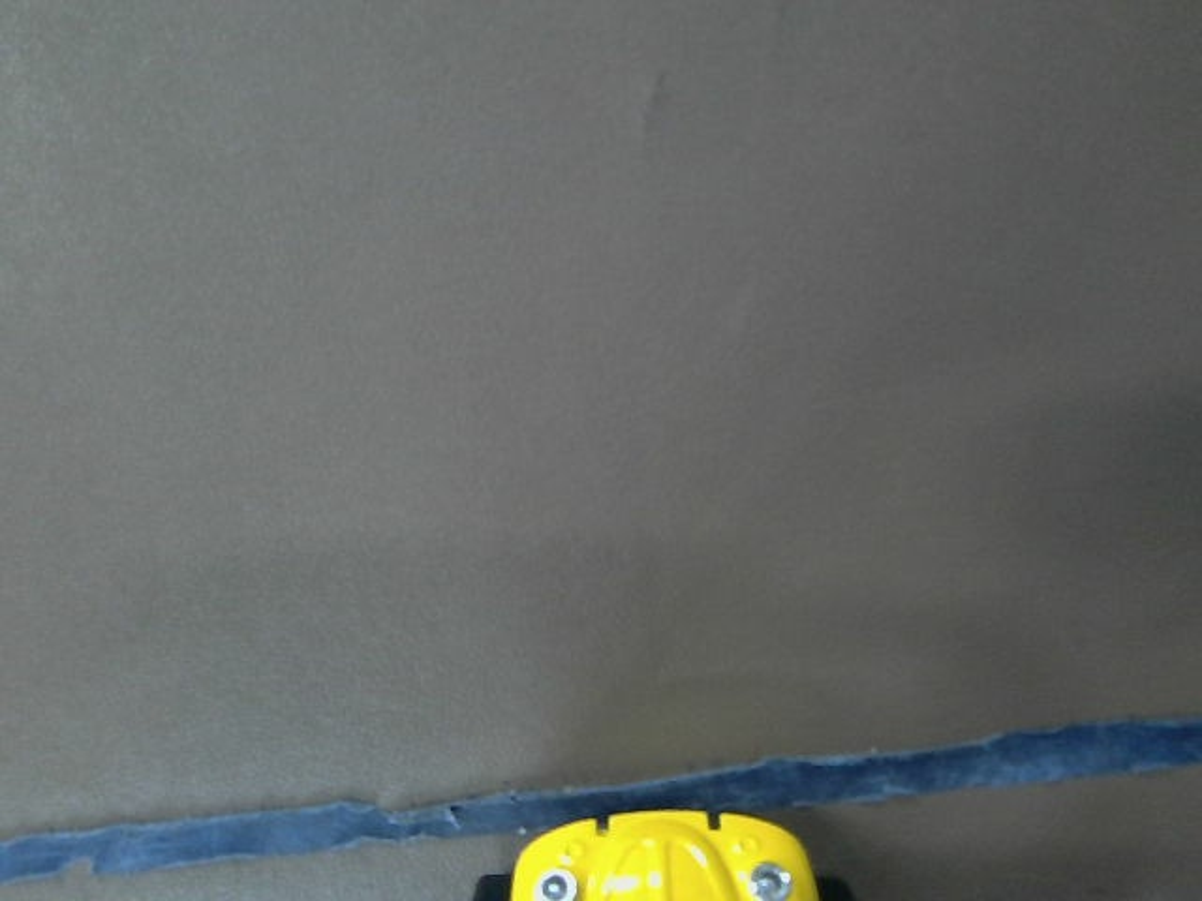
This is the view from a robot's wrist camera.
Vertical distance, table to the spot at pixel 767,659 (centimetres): 0.0
